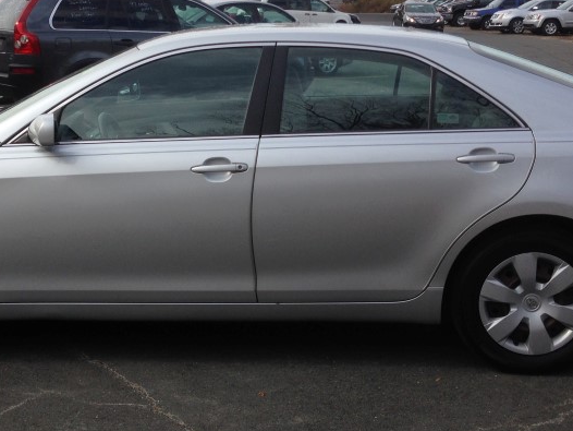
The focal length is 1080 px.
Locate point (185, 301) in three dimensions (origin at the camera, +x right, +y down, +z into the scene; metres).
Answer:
(-0.47, 0.40, 5.08)

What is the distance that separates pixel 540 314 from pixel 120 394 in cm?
196

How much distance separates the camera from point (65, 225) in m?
5.01

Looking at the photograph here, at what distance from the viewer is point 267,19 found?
2208 cm

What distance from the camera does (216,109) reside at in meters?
5.12

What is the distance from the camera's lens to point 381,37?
17.2ft

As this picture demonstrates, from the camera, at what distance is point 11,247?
5.04 metres

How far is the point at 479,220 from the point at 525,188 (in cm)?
25

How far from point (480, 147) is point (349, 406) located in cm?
133

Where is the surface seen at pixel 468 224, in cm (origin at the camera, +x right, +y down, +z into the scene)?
(83, 4, 498)

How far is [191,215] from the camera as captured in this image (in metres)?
4.98

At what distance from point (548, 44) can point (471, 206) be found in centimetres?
3467

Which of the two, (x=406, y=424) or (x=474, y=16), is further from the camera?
(x=474, y=16)

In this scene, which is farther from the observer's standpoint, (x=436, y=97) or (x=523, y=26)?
(x=523, y=26)

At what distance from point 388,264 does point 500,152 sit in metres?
0.73

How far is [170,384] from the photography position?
16.4ft

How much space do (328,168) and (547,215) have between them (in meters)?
1.02

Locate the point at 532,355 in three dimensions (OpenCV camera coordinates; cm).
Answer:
(114, 64, 508)

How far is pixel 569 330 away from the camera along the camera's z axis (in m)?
5.06

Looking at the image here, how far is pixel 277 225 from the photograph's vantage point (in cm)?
498

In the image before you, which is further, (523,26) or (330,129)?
(523,26)
